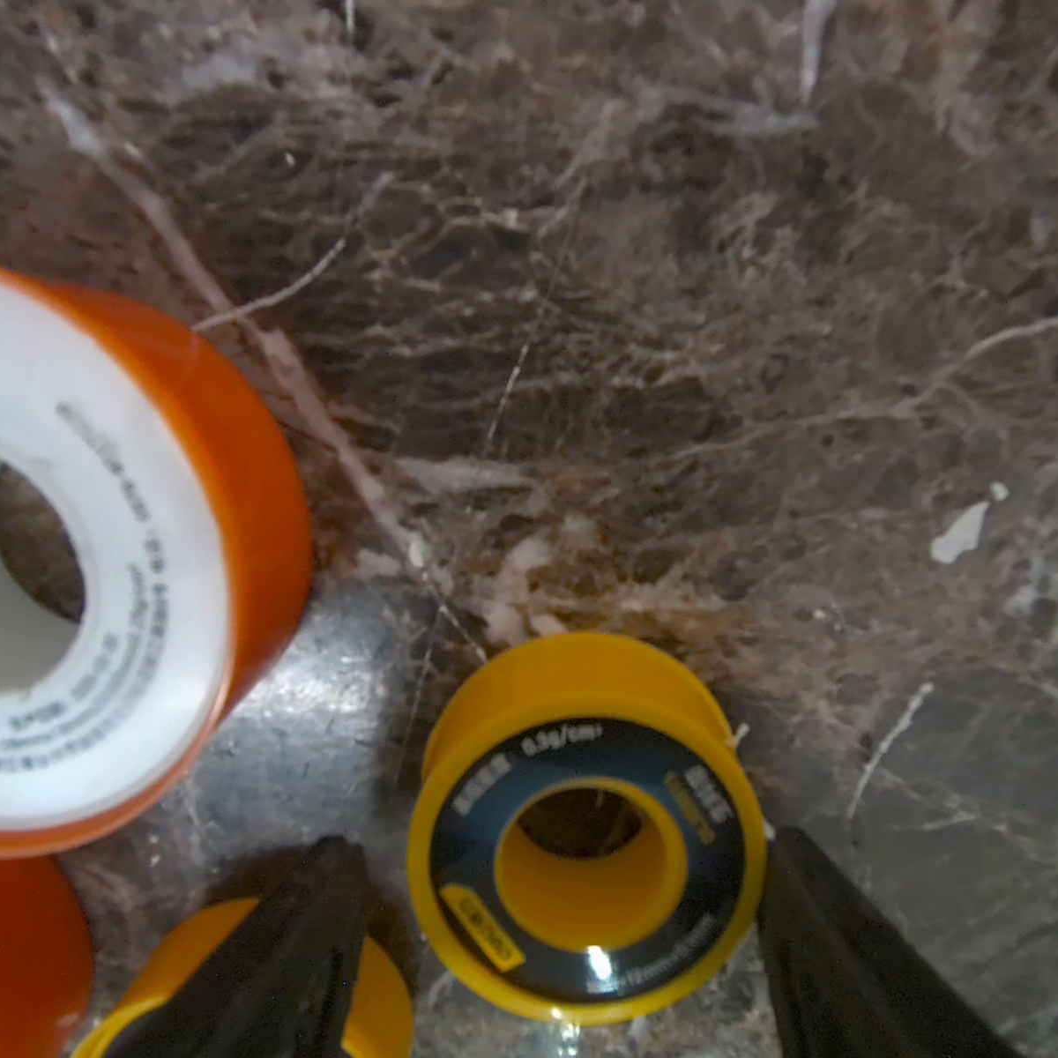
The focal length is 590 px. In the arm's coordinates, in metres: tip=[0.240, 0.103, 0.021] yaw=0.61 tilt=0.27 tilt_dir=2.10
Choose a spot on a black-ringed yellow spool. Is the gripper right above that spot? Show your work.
Black-ringed yellow spool: at (582, 942)
Going straight down, the gripper lands at: (560, 813)
Offset right in the image ≈ 0.003 m
Offset up in the image ≈ -0.011 m
Image right, in the arm's axes = (cos(yaw), sin(yaw)) = (cos(0.61), sin(0.61)) = (0.820, 0.573)
Image up, in the arm's axes = (-sin(yaw), cos(yaw)) = (-0.573, 0.820)
Move = offset right · image right + offset up · image up = 0.003 · (0.820, 0.573) + (-0.011) · (-0.573, 0.820) = (0.009, -0.007) m
Goal = tip + move = (0.240, 0.103) + (0.009, -0.007) = (0.249, 0.096) m
Length of the move = √(0.009² + (-0.007)²) = 0.011 m
Lined up (within 0.02 m)? 0.011 < 0.02, so yes
